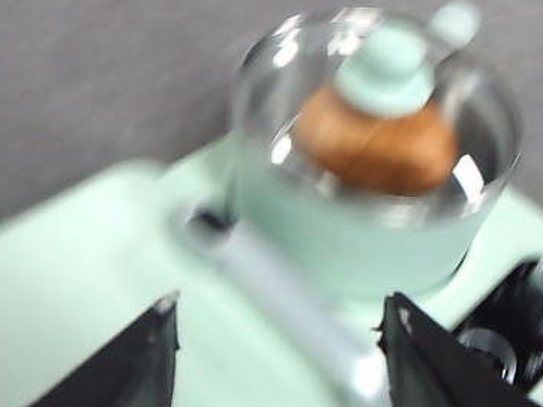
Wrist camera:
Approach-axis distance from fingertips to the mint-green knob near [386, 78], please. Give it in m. approximately 0.228 m
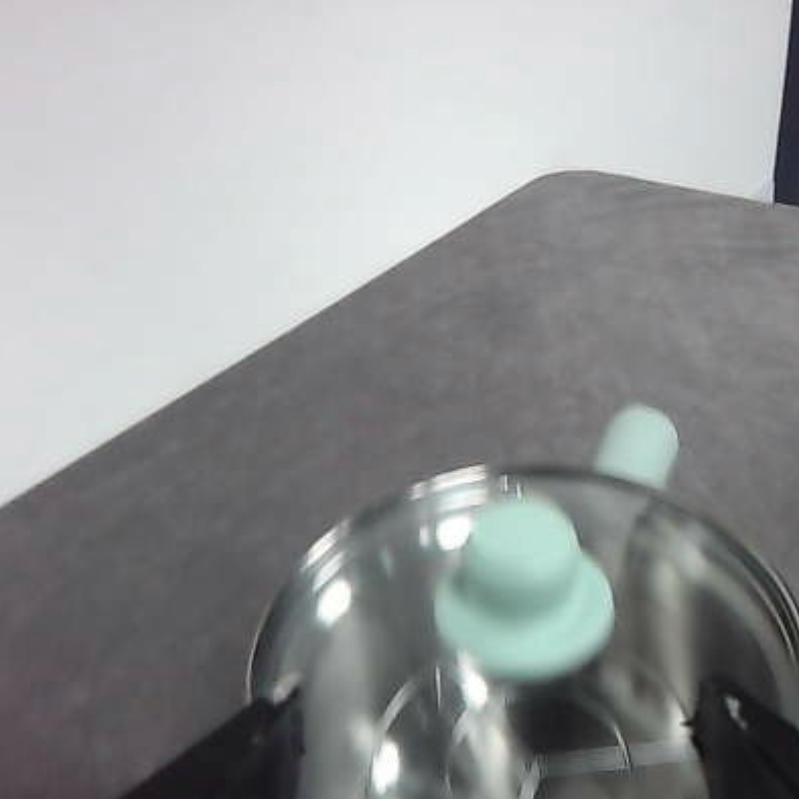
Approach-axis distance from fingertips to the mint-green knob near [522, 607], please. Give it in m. approximately 0.109 m
